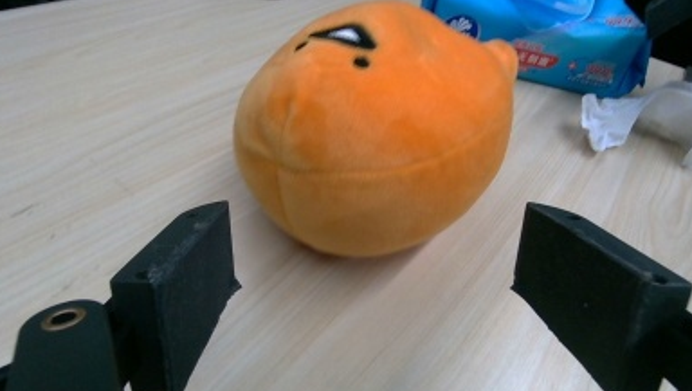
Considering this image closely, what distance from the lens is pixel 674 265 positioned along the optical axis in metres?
0.229

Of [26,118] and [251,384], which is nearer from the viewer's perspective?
[251,384]

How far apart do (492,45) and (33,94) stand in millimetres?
302

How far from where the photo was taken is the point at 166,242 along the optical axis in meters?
0.075

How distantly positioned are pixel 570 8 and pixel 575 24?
0.023 m

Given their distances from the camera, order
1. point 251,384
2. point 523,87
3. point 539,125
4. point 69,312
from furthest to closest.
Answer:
point 523,87 > point 539,125 > point 251,384 > point 69,312

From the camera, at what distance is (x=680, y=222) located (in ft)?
0.845

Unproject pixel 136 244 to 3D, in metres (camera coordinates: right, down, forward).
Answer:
(-0.106, 0.025, 0.194)

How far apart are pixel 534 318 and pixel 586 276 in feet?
0.434

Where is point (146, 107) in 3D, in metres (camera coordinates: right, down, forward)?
(-0.142, -0.063, 0.276)

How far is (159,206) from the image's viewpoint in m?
0.214

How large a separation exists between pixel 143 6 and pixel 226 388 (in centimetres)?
39.2

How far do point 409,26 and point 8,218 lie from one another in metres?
0.217

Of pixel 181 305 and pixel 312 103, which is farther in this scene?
pixel 312 103

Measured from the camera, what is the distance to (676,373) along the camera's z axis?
0.212 feet

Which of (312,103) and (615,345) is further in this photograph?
(312,103)

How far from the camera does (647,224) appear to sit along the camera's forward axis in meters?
0.253

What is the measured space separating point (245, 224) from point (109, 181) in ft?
0.281

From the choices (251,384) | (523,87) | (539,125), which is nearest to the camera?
(251,384)

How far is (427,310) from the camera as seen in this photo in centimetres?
18.9

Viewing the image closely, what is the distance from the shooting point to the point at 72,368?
0.051 meters

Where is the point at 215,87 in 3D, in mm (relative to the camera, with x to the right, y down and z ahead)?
(-102, -84, 303)

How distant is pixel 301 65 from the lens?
0.139 m
